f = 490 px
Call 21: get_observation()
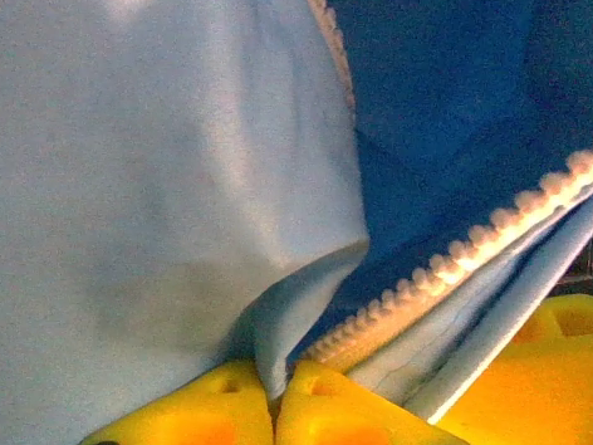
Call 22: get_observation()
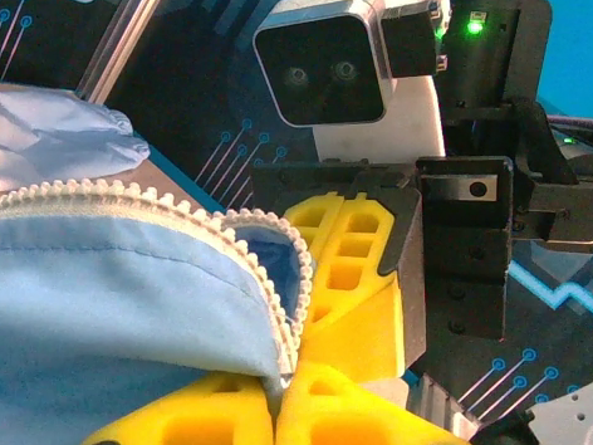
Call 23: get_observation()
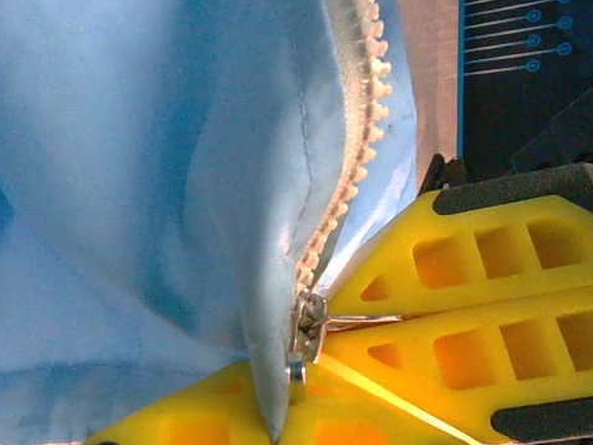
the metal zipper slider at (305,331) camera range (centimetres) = 9.2
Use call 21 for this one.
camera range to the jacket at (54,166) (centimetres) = 6.1
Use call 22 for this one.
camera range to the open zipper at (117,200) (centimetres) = 7.7
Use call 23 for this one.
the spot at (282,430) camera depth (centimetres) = 6.8
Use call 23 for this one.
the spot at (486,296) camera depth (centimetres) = 9.8
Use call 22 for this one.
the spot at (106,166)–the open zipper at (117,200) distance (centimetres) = 61.9
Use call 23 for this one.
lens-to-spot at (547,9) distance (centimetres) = 74.2
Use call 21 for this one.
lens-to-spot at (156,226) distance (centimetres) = 6.6
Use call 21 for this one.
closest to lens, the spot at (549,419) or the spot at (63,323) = spot at (63,323)
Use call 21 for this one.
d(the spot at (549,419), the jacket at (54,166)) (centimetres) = 12.3
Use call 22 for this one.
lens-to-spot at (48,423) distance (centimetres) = 8.4
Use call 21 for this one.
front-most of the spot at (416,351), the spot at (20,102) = spot at (20,102)
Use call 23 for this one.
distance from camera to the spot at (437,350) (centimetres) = 9.7
